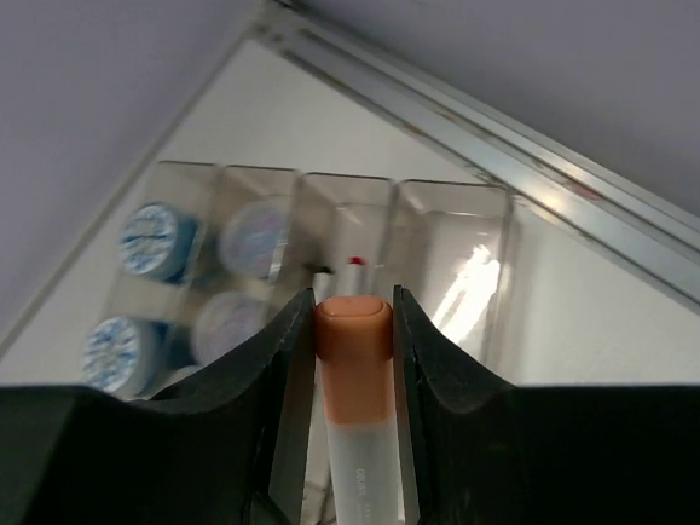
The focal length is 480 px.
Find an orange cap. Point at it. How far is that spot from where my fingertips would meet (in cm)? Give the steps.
Where the fingertips would meet: at (355, 300), depth ~ 14.9 cm
Orange cap: at (352, 324), depth ~ 13.9 cm
Ahead = object depth - fingertip depth = 13.9 - 14.9 = -1.0 cm
Right of the fingertips ~ -0.1 cm
Down from the fingertips ~ 0.6 cm
Straight-line distance = sqrt(ahead**2 + right**2 + down**2) = sqrt((-1.0)**2 + (-0.1)**2 + 0.6**2) = 1.2 cm
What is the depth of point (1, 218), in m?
0.482
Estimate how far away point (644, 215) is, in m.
0.326
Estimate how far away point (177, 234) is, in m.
0.376
